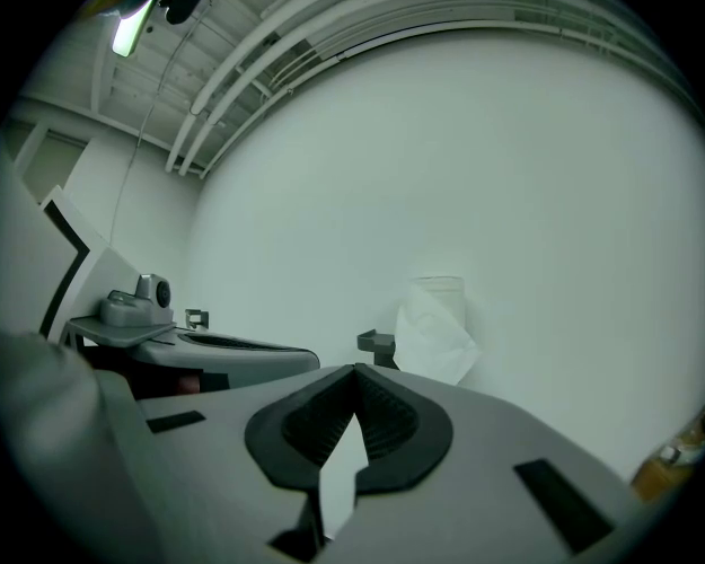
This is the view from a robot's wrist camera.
> Estimate depth: pixel column 367, row 137.
A. 16.6 inches
B. 7.7 inches
C. 3.6 inches
D. 1.6 inches
A
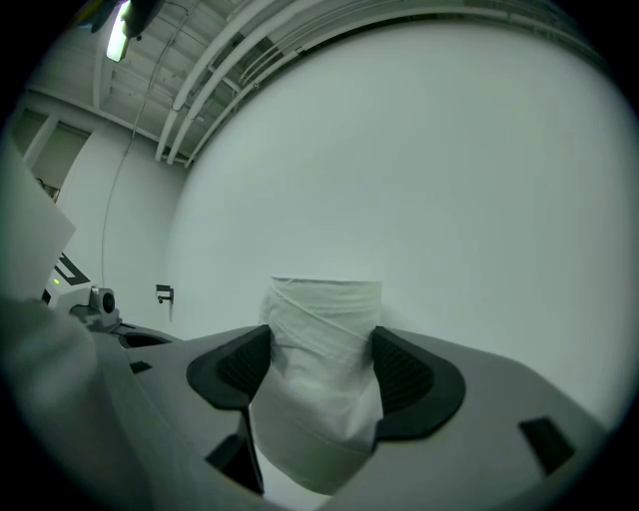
> Estimate depth: pixel column 227, row 215.
A. 15.2 inches
B. 7.6 inches
A
